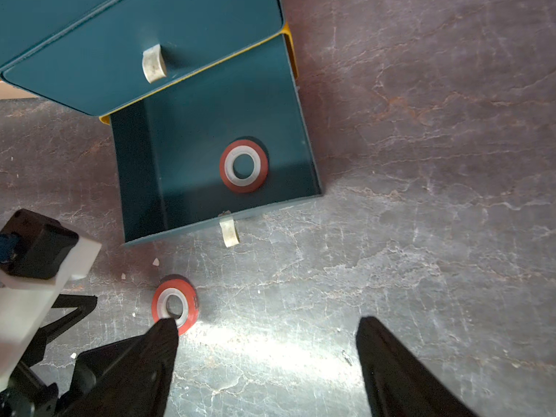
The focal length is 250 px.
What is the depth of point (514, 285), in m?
0.200
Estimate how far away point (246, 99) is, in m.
0.270
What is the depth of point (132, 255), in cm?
29.7
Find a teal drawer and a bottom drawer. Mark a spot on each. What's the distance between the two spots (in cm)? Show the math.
Teal drawer: at (205, 17), depth: about 16.2 cm
Bottom drawer: at (237, 101), depth: about 27.3 cm
Difference in the image plane: about 1.6 cm
Depth difference = 27.3 - 16.2 = 11.1 cm
Straight-line distance = sqrt(difference in the image plane^2 + depth difference^2) = sqrt(1.6^2 + 11.1^2) = 11.2 cm
